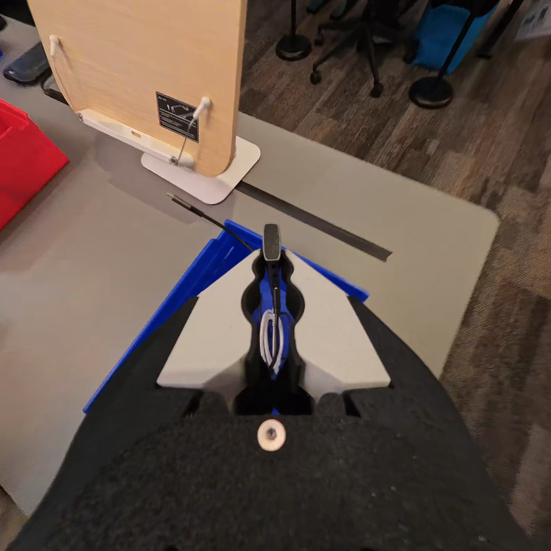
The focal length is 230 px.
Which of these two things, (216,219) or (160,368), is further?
(216,219)

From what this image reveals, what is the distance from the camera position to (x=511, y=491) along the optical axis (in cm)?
78.6

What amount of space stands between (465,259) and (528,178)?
1314 millimetres

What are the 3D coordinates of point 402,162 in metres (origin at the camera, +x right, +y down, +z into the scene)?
(0.690, -0.614, 1.253)

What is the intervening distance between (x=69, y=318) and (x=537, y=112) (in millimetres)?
2240

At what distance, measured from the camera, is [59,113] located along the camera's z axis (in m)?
0.570

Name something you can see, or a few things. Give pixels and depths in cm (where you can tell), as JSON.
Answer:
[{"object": "grey tabletop", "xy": [89, 268], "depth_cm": 42.8}, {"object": "black cable", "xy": [275, 293]}]

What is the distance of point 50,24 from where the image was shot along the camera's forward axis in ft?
1.039

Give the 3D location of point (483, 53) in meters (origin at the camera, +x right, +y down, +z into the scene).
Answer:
(1.305, -1.392, 1.447)

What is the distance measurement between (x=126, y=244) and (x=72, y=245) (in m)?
0.109

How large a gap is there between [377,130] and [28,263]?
160.9 centimetres

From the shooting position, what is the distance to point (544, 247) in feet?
3.413

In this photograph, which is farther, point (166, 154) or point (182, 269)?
point (182, 269)

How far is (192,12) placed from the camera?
23.0 cm

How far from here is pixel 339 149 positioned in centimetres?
131.3

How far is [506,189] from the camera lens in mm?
1149

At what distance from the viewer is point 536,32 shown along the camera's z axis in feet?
4.000
